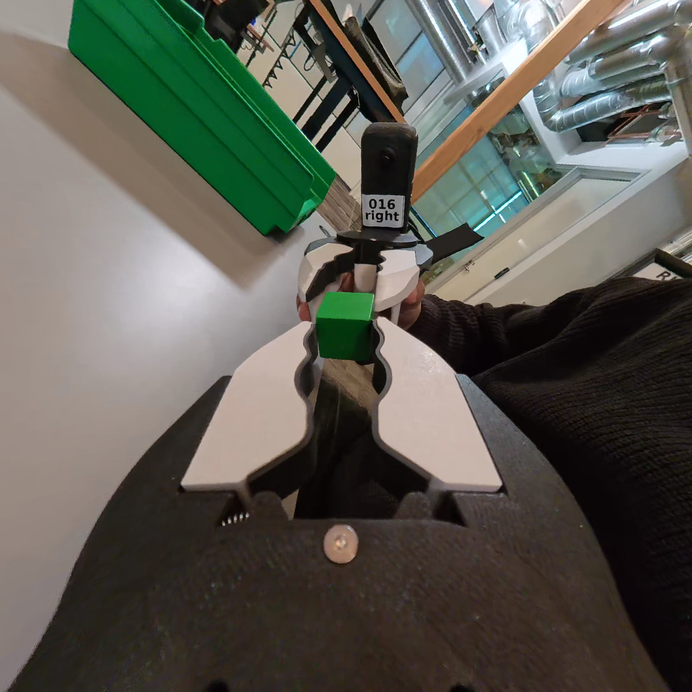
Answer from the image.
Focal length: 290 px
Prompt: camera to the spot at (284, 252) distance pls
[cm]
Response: Around 40.8 centimeters.

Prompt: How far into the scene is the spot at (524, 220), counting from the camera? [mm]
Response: Around 3567 millimeters.

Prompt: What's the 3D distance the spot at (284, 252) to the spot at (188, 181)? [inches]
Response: Around 5.3 inches.

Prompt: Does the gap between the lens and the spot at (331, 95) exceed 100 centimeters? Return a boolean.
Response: True

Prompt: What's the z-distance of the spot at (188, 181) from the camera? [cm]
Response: Around 33.2 centimeters.

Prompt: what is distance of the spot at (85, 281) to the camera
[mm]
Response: Around 175 millimeters.

